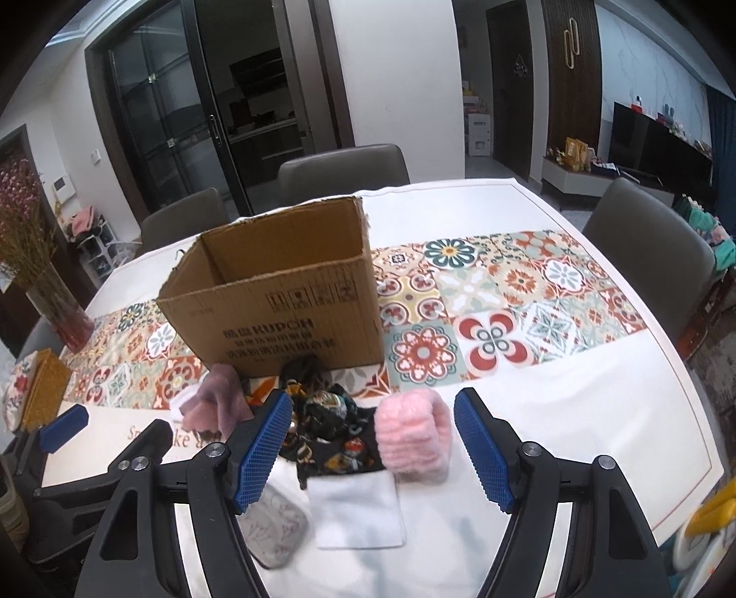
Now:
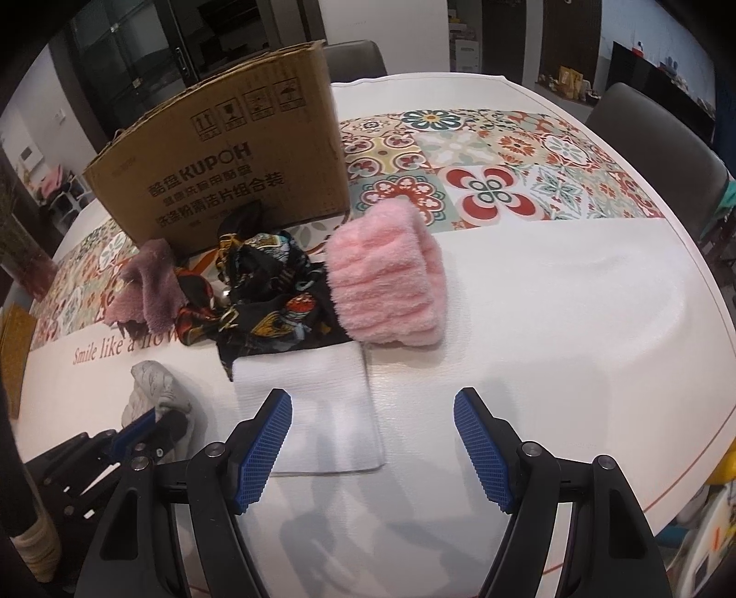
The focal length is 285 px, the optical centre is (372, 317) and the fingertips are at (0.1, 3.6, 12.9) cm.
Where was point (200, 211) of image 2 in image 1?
[266, 354]
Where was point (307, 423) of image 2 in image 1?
[357, 518]
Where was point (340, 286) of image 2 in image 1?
[384, 443]
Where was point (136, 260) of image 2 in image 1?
[210, 384]
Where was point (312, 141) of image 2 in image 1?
[361, 322]
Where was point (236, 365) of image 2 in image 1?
[309, 482]
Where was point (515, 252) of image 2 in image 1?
[505, 399]
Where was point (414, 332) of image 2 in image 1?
[428, 470]
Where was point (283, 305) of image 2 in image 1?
[342, 446]
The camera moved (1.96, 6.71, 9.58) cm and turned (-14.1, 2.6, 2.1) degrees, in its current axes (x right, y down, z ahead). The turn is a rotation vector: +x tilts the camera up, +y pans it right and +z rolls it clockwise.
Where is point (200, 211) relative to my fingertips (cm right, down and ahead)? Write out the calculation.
Match in image 1: (266, 354)
Lens distortion: too large to triangulate
Depth by eye ≈ 21.0 cm
Right of the camera ≈ -15.5 cm
Down from the camera ≈ -9.5 cm
Offset = (right, down, depth) - fingertips = (-15.5, -9.5, 21.0) - (0.1, 3.6, 12.9) = (-15.6, -13.1, 8.1) cm
Is that point where the fingertips would close? no
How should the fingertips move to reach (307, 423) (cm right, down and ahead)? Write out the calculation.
Match in image 1: (357, 518)
Lens distortion: large, but it has little effect on this depth
Corrected for the turn = (357, 518) rotated by (14.1, -2.6, -2.1) degrees = (352, 428)
Shift in x = 352 - 307 = 45 px
Pixels from centre = 352 - 372 = -20 px
Depth = (focal length · move right - pixels from centre · move ahead) / shift = (285 · 1.96 - (-20) · 9.58) / 45 = (558.6 - (-191.6)) / 45 = 750.2 / 45 = 16.7 cm
Right of the camera ≈ -4.1 cm
Down from the camera ≈ 6.7 cm
Offset = (right, down, depth) - fingertips = (-4.1, 6.7, 16.7) - (0.1, 3.6, 12.9) = (-4.2, 3.1, 3.8) cm
Is that point where the fingertips would close? no
